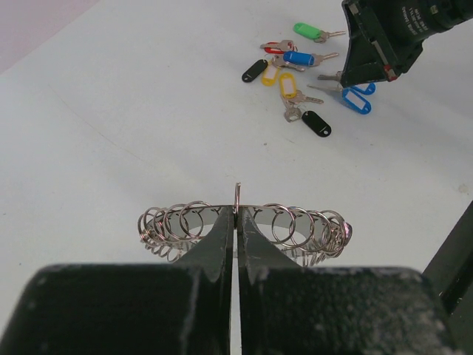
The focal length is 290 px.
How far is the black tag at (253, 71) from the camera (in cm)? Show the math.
Real size ≈ 4.8 cm
Edges: (244, 81), (265, 60)
Apparent size = sqrt((265 - 244)^2 + (81 - 60)^2) = 30 px
Distance from the camera = focal length * real size / apparent size = 290 * 4.8 / 30 = 46.4 cm
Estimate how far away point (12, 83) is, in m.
0.488
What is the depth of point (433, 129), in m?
0.390
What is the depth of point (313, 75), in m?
0.440
